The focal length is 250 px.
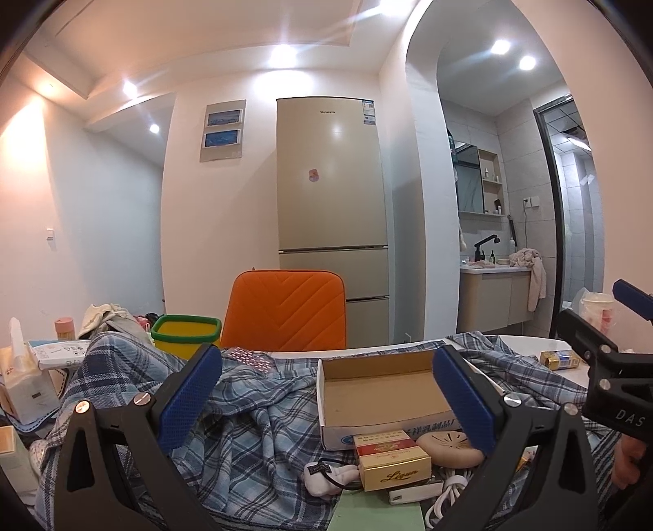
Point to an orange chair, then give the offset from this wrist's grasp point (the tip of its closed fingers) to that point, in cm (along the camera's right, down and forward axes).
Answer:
(286, 311), offset (-10.1, 6.4, 50.9)

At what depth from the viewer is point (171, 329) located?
1.424 ft

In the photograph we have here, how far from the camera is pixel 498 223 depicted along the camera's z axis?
178.2 centimetres

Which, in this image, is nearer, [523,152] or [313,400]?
[313,400]

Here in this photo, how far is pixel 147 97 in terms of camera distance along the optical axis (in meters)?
1.383

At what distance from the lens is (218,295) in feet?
5.269

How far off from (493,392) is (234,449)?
11.29 inches

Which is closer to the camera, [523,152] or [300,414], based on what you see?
[300,414]

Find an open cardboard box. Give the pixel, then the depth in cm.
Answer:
(384,392), 35.4 cm

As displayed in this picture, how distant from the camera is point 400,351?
0.518m

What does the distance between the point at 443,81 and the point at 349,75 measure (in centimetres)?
77.7

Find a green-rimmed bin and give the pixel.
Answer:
(186,333)

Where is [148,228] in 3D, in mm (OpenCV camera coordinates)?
(-2380, -594, 2721)

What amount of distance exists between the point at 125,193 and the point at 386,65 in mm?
3109

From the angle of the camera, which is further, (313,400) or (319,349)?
(319,349)

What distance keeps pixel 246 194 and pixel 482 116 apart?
227.5 cm

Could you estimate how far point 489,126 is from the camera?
1.729 meters

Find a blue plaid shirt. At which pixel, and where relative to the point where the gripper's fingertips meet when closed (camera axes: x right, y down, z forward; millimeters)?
(261, 413), offset (-81, 144, 146)

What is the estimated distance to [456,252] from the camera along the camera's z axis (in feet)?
4.276

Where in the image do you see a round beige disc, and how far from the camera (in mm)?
(445, 445), 182 mm

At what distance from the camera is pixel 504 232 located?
70.49 inches

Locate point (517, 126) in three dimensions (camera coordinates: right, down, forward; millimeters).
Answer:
(1728, -1315, 1458)
